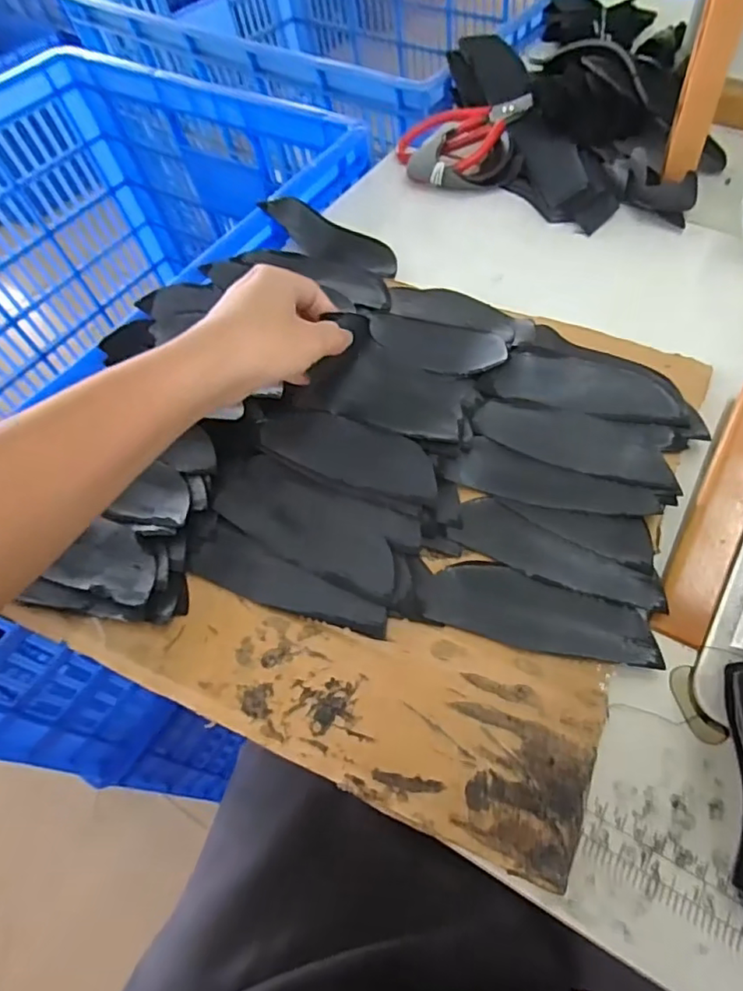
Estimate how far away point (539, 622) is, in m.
0.321
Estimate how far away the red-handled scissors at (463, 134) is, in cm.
56.9
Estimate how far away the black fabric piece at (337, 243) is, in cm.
51.3
